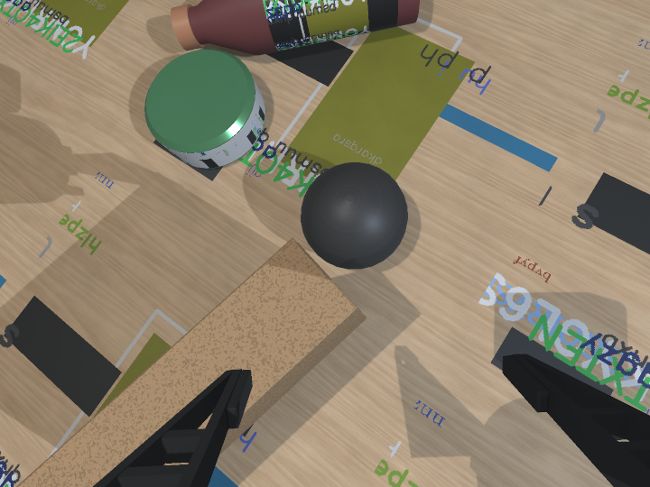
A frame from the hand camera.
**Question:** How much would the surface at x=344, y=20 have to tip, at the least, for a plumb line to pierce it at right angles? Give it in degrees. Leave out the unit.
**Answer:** 81

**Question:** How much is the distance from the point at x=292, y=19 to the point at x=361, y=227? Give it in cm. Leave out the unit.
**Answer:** 16.9

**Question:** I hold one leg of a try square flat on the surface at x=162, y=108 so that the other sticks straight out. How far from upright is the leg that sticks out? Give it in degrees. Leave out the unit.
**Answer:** 0

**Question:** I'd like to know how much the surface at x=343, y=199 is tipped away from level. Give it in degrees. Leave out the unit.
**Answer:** 8

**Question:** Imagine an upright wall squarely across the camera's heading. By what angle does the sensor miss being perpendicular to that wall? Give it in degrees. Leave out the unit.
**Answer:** 15

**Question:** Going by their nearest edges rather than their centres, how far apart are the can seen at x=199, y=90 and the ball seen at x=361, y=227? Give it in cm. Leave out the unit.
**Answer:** 7.1

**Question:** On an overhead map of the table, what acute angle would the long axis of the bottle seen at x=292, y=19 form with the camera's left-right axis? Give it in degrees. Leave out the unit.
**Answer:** 7

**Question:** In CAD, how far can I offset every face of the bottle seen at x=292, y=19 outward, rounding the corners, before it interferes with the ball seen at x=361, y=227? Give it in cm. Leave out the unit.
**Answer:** 11.3

